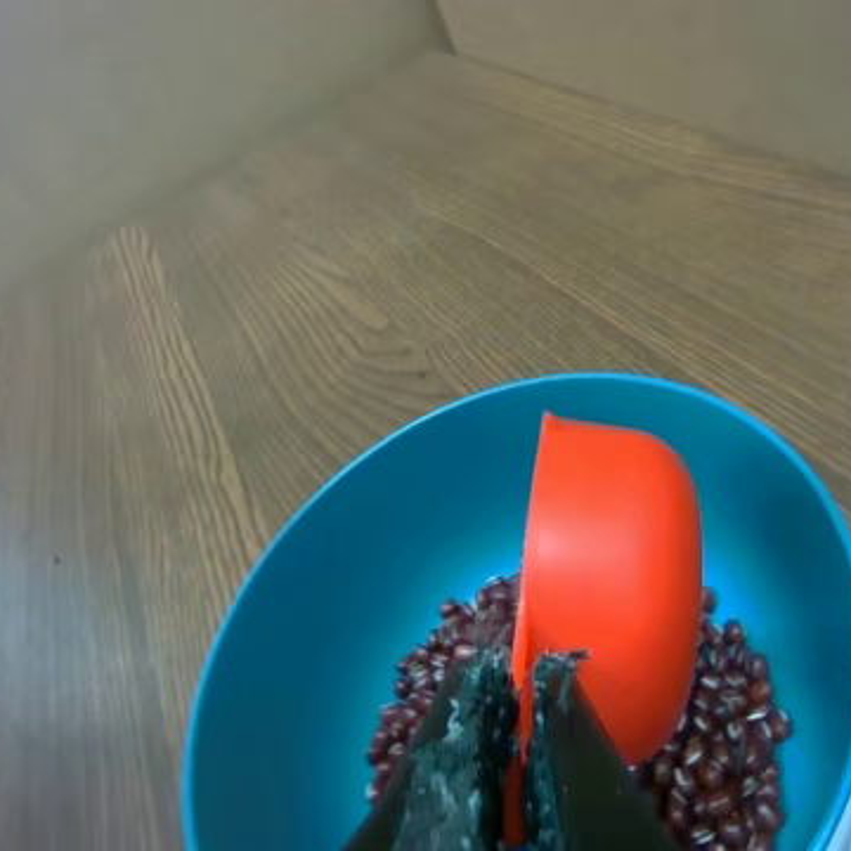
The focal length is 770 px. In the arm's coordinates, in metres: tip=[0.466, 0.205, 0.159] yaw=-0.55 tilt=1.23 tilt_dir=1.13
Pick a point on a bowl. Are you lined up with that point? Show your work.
Bowl: pixel (405, 533)
Spot straight below the gripper: below the image
Offset right in the image ≈ -0.075 m
Offset up in the image ≈ 0.112 m
Image right, in the arm's axes = (cos(yaw), sin(yaw)) = (cos(-0.55), sin(-0.55)) = (0.853, -0.523)
Image up, in the arm's axes = (-sin(yaw), cos(yaw)) = (0.523, 0.853)
Move = offset right × image right + offset up × image up = -0.075 × (0.853, -0.523) + 0.112 × (0.523, 0.853) = (-0.005, 0.135) m
Goal = tip + move = (0.466, 0.205) + (-0.005, 0.135) = (0.461, 0.340) m
Distance to move = √((-0.005)² + 0.135²) = 0.135 m
Lined up (within 0.02 m)? 0.135 ≥ 0.02, so no
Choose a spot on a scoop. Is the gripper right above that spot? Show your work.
Scoop: pixel (611, 587)
Spot straight below the gripper: below the image
Offset right in the image ≈ 0.008 m
Offset up in the image ≈ 0.023 m
Image right, in the arm's axes = (cos(yaw), sin(yaw)) = (cos(-0.55), sin(-0.55)) = (0.853, -0.523)
Image up, in the arm's axes = (-sin(yaw), cos(yaw)) = (0.523, 0.853)
Move = offset right × image right + offset up × image up = 0.008 × (0.853, -0.523) + 0.023 × (0.523, 0.853) = (0.019, 0.015) m
Goal = tip + move = (0.466, 0.205) + (0.019, 0.015) = (0.485, 0.220) m
Distance to move = √(0.019² + 0.015²) = 0.024 m
Lined up (within 0.02 m)? 0.024 ≥ 0.02, so no
